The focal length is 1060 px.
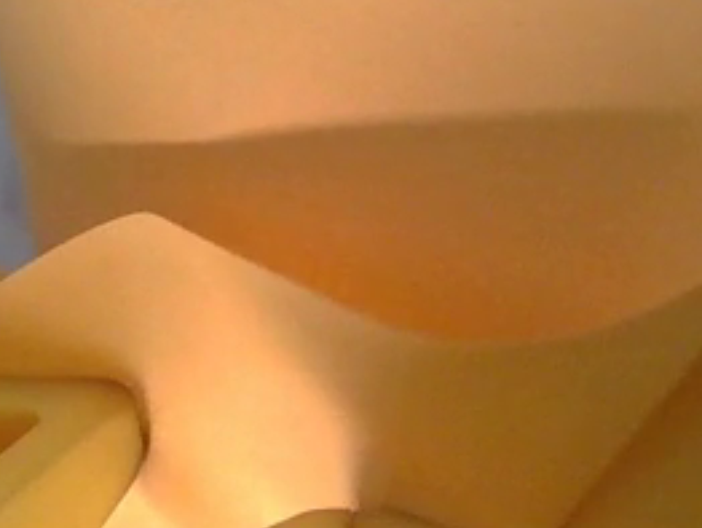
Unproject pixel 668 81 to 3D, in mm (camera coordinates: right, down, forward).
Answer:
(18, -11, 61)

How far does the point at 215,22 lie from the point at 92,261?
27 millimetres

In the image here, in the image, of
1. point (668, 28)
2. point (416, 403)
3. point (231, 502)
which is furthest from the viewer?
point (231, 502)

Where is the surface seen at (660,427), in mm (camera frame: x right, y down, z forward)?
(20, 11, 70)

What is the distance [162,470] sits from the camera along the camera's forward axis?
114mm

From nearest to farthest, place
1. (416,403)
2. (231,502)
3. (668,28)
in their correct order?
(668,28) < (416,403) < (231,502)

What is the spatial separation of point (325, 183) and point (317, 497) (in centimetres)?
3.1

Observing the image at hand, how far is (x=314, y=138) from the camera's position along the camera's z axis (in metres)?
0.084

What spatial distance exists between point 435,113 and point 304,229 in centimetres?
1.9

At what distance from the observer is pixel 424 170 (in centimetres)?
7.7

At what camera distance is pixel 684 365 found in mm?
67

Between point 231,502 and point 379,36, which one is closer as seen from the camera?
point 379,36

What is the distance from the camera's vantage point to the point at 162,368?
0.346 feet

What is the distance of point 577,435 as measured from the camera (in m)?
0.074

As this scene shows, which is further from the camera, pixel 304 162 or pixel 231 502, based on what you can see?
pixel 231 502

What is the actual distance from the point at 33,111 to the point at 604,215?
0.070 m

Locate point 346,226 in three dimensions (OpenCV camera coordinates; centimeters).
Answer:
(0.0, -0.3, 8.4)

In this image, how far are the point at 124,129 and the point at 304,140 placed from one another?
0.025 m

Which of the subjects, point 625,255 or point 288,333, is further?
point 288,333

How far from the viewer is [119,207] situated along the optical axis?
0.107 m

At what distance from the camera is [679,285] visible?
6.5cm

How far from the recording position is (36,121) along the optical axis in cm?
11.4
